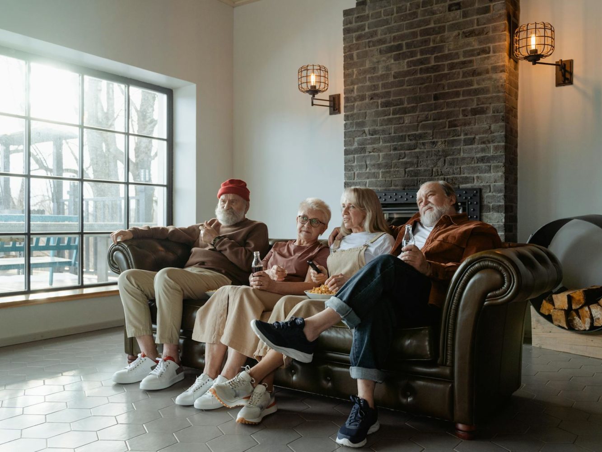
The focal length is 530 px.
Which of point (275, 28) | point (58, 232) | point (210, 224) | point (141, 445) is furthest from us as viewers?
point (275, 28)

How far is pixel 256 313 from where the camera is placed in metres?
2.58

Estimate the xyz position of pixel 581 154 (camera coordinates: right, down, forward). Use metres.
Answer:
(2.13, -0.54, 3.97)

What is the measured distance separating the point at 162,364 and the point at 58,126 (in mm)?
2701

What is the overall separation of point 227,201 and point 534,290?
2.02 meters

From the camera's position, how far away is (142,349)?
3.00 metres

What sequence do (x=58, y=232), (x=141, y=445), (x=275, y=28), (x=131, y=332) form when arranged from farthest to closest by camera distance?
(x=275, y=28)
(x=58, y=232)
(x=131, y=332)
(x=141, y=445)

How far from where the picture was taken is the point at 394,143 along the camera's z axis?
179 inches

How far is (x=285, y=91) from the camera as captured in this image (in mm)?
5535

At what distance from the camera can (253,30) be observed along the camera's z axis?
575 cm

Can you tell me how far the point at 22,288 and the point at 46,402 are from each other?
1999 mm

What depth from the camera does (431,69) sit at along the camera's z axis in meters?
4.36

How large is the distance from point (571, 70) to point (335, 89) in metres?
2.08

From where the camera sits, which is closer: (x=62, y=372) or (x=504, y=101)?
(x=62, y=372)

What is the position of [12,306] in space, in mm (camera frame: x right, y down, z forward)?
(-2101, 588, 3886)

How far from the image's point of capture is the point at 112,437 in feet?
7.05

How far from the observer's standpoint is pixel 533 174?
4188 millimetres

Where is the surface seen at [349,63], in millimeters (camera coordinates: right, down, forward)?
(448, -1485, 4833)

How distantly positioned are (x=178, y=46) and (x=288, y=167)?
5.26 feet

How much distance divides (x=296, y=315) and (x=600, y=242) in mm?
2694

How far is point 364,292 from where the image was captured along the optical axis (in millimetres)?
2179

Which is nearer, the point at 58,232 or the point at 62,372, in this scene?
the point at 62,372

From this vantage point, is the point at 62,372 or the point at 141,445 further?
the point at 62,372
